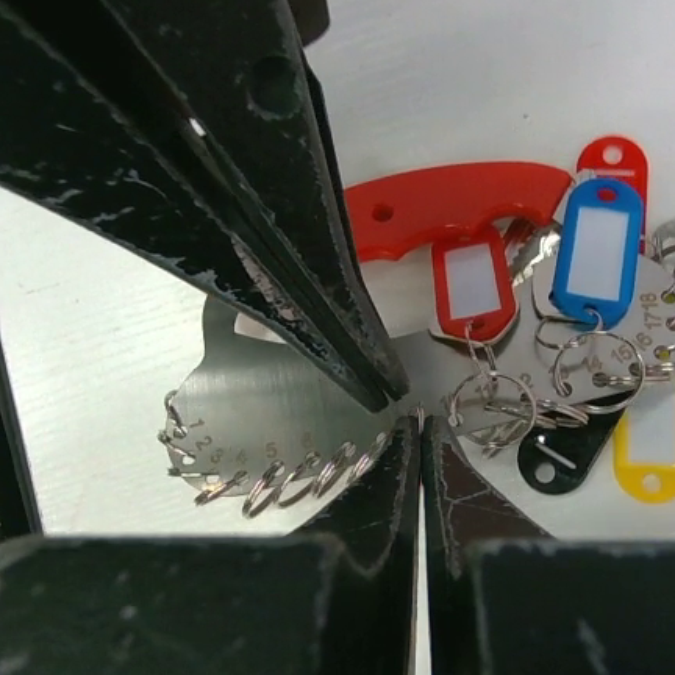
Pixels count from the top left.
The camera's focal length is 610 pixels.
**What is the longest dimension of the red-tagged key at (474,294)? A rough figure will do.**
31 mm.

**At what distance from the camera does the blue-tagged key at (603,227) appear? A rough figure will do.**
171 mm.

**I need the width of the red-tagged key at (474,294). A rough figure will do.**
21 mm.

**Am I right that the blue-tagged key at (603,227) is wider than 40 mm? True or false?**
False.

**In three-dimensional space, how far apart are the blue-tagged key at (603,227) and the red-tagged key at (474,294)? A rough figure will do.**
41 mm.

